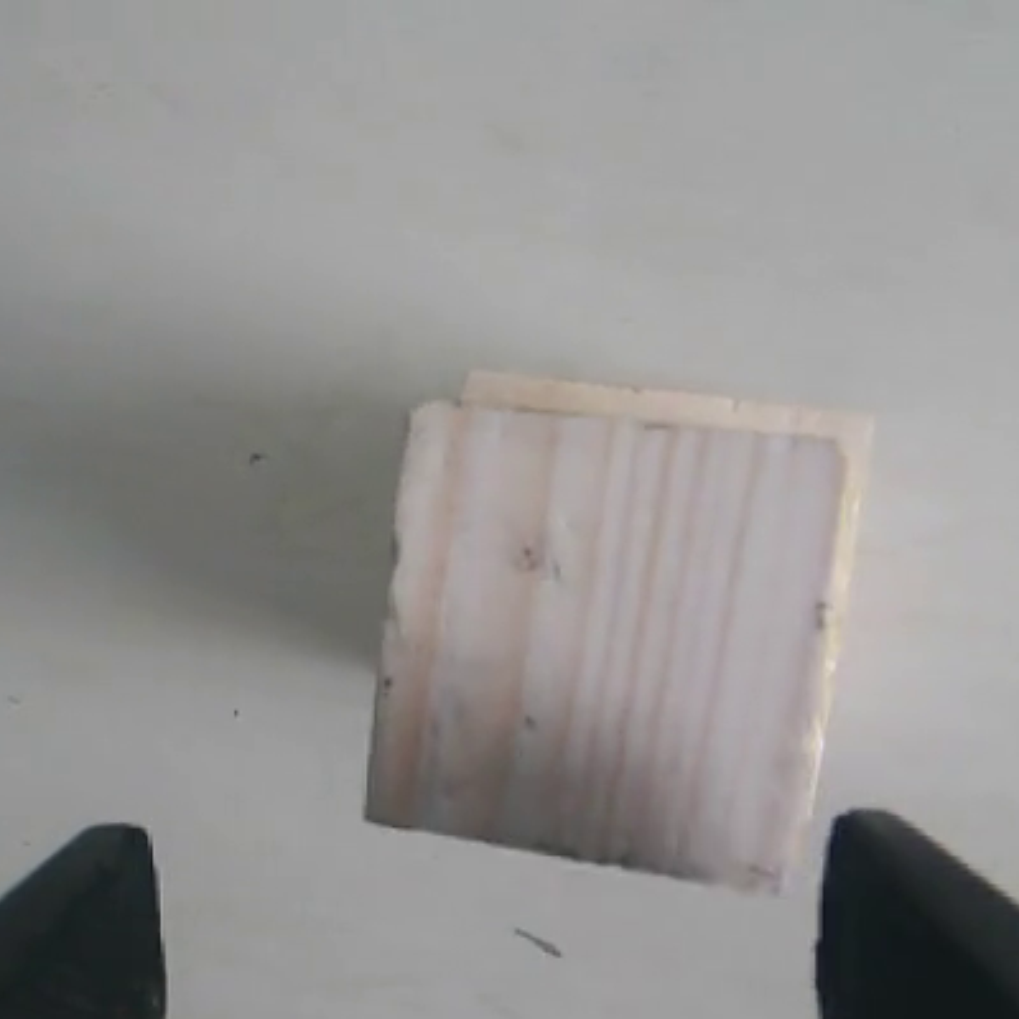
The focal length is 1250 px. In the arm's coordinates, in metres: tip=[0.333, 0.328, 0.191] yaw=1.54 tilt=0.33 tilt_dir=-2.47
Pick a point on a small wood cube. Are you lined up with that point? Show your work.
Small wood cube: pixel (617, 597)
Going straight down, the gripper lands at: (525, 850)
Error right in the image ≈ 0.009 m
Error up in the image ≈ 0.029 m
Image right, in the arm's axes = (cos(yaw), sin(yaw)) = (cos(1.54), sin(1.54)) = (0.031, 1.000)
Image up, in the arm's axes = (-sin(yaw), cos(yaw)) = (-1.000, 0.031)
Move = error right · image right + error up · image up = 0.009 · (0.031, 1.000) + 0.029 · (-1.000, 0.031) = (-0.029, 0.010) m
New position = tip + move = (0.333, 0.328) + (-0.029, 0.010) = (0.304, 0.338) m
Length of the move = √((-0.029)² + 0.010²) = 0.031 m
Lined up (within 0.02 m)? 0.031 ≥ 0.02, so no
